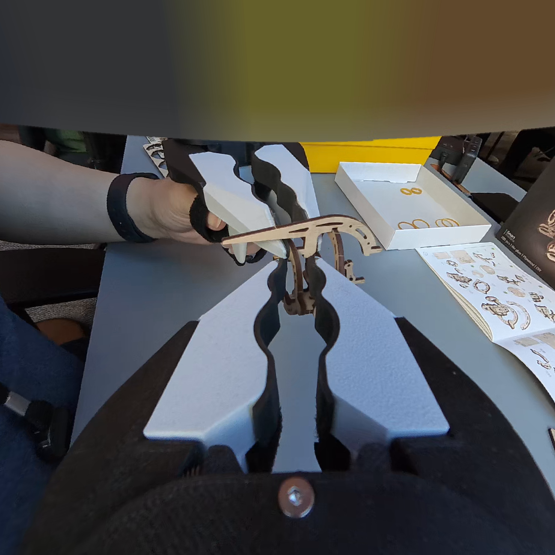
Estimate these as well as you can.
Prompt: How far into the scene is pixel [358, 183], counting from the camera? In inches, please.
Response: ~20.6 inches

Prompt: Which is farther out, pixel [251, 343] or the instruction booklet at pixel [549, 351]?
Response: the instruction booklet at pixel [549, 351]

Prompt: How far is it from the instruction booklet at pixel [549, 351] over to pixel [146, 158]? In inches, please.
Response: ~22.7 inches

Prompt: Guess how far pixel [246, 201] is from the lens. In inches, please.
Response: ~6.4 inches

